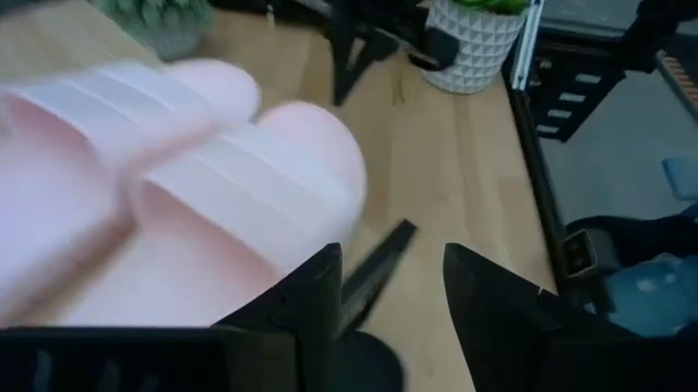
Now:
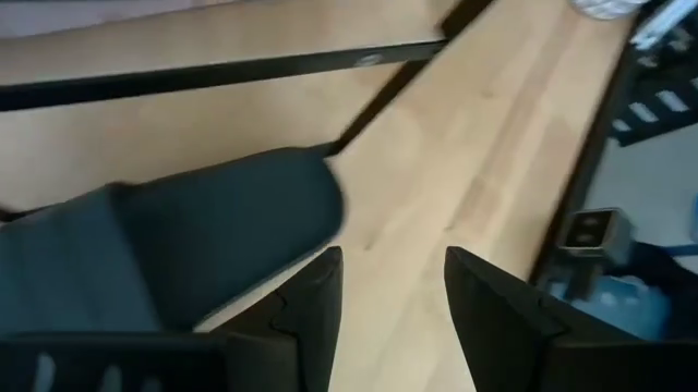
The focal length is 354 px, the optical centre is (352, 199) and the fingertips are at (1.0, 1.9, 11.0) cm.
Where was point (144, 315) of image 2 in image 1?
out of view
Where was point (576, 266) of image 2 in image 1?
[589, 285]
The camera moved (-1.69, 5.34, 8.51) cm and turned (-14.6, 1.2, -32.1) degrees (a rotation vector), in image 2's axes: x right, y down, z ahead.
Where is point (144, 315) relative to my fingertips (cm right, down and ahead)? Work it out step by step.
In image 1: out of view, so can't triangulate
Depth by eye ≈ 16.1 cm
Right of the camera = (x − centre x) × depth ÷ focal length = (144 − 352) × 16.1 ÷ 354 = -9.5 cm
Down from the camera = (y − centre y) × depth ÷ focal length = (315 − 199) × 16.1 ÷ 354 = 5.3 cm
Offset = (right, down, depth) − fingertips = (-9.5, 5.3, 16.1) − (1.0, 1.9, 11.0) = (-10.5, 3.4, 5.1) cm
Between the fingers? no
